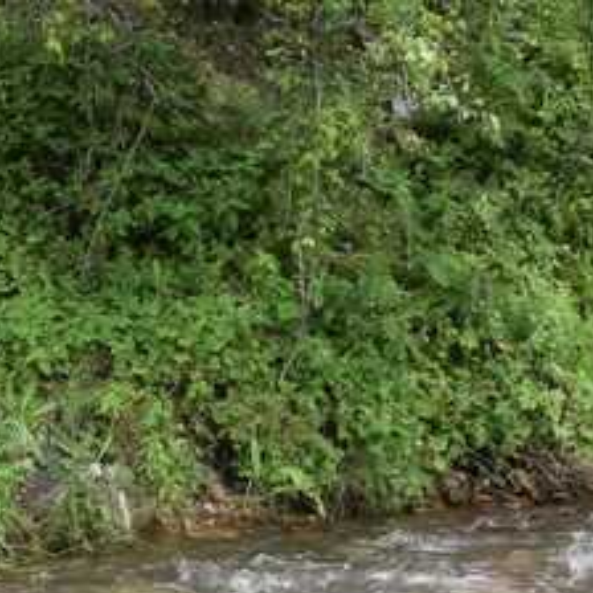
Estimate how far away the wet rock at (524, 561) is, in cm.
741.0
